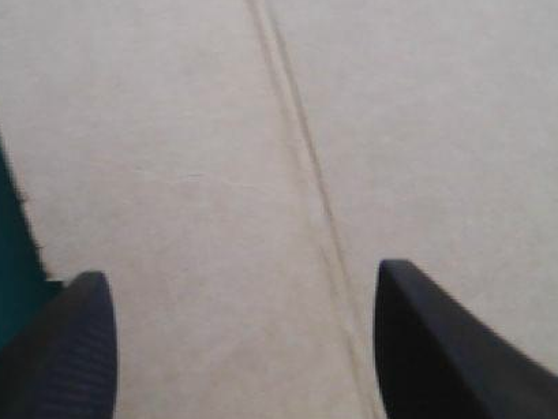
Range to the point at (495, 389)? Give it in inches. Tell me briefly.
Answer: It's about 3.2 inches away.
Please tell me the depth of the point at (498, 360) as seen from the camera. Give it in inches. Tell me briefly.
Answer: Depth: 3.5 inches.
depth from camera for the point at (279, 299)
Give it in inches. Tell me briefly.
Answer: Looks like 10.7 inches.
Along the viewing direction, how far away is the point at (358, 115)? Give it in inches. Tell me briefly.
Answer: Maybe 10.3 inches.
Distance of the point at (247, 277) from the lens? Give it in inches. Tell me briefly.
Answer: Looks like 10.6 inches.
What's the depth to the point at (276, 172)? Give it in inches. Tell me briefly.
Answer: I'd say 10.3 inches.
